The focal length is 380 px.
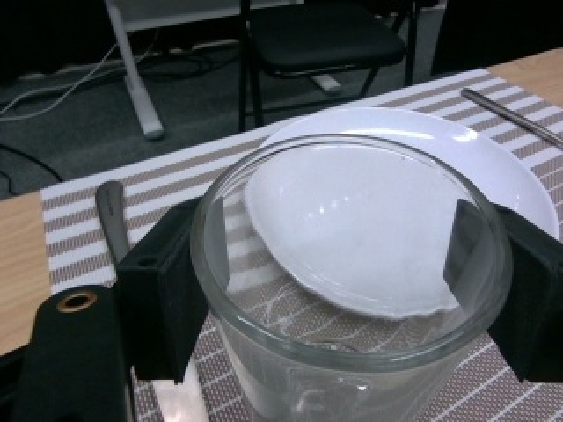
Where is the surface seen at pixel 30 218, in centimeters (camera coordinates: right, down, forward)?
(-16.7, 0.5, 26.4)

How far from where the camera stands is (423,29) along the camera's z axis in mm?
2093

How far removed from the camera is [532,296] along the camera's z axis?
7.2 centimetres

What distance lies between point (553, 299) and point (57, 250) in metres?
0.256

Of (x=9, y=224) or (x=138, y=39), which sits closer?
(x=9, y=224)

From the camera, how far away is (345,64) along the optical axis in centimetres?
88.2

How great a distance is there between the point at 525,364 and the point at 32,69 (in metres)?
2.061

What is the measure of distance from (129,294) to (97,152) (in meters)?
1.427

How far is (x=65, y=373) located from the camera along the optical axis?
0.055 meters

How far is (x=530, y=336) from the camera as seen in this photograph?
0.237 ft

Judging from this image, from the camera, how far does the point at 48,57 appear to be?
5.508 ft

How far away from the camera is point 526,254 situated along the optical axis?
0.074 meters

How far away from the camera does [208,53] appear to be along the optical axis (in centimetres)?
188.5

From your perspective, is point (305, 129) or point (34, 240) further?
point (305, 129)

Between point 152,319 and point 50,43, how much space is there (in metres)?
1.971

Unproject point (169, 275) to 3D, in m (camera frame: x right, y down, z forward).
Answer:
(-0.021, 0.012, 0.074)

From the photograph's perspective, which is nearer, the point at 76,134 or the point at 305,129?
the point at 305,129
